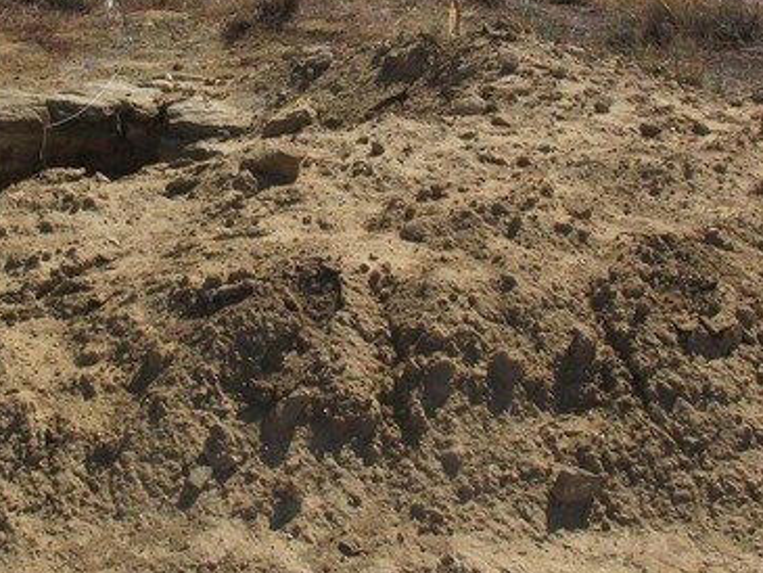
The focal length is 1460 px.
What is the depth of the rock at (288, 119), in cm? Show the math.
Endpoints: (260, 129), (316, 115)
Physical size ~ 28.3 cm
Size in pixels = sqrt((316 - 260)**2 + (129 - 115)**2) = 58 px
Distance from the camera = focal length * physical size / size in pixels = 1460 * 28.3 / 58 = 712.4 cm
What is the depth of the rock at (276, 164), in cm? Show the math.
Endpoints: (241, 166), (303, 166)
Physical size ~ 26.5 cm
Size in pixels = 303 - 241 = 62 px
Distance from the camera = focal length * physical size / size in pixels = 1460 * 26.5 / 62 = 624.0 cm
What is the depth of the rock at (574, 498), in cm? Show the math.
Endpoints: (572, 466), (572, 530)
Physical size ~ 19.9 cm
Size in pixels = 530 - 466 = 64 px
Distance from the camera = focal length * physical size / size in pixels = 1460 * 19.9 / 64 = 454.0 cm
